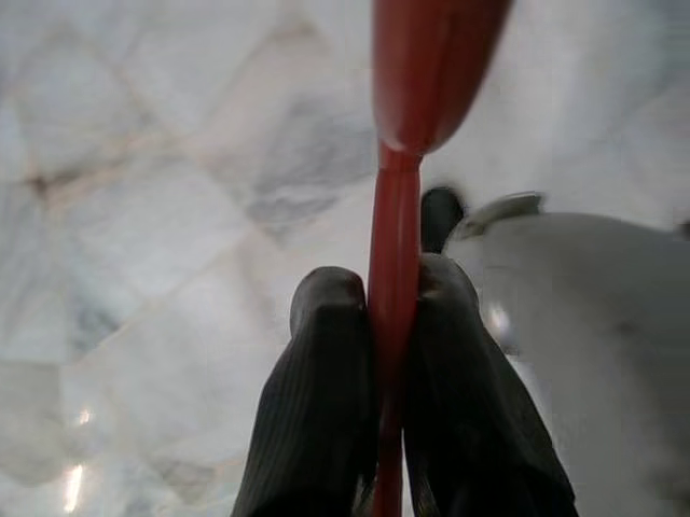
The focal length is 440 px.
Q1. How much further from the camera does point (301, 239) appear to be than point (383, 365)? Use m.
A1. 0.587

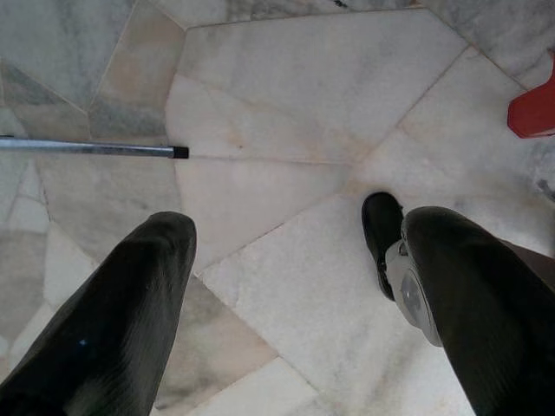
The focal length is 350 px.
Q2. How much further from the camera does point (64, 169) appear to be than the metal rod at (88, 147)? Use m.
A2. 0.191

